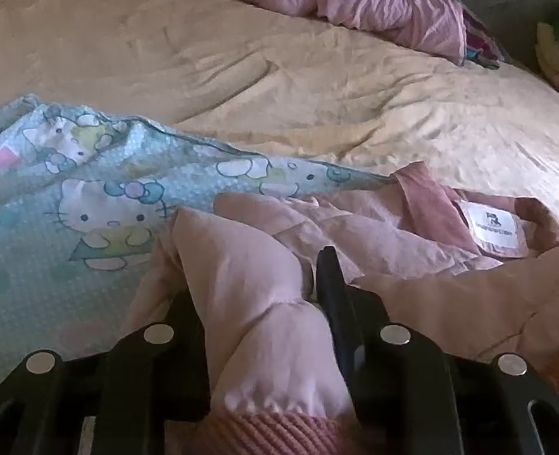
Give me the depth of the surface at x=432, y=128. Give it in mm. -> approximately 598 millimeters
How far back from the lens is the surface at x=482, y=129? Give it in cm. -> approximately 66.7 centimeters
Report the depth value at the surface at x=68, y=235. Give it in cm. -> approximately 28.1 centimeters
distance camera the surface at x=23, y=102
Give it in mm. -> approximately 415 millimeters
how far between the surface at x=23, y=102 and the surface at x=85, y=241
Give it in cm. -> approximately 28.3 centimeters
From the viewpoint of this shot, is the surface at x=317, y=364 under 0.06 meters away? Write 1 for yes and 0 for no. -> 0
